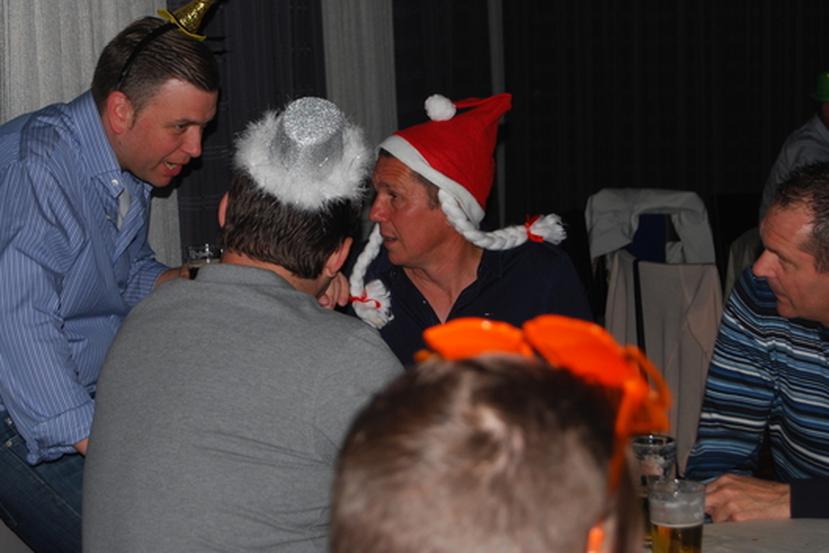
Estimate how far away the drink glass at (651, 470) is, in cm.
296.3
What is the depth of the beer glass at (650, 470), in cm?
296.3
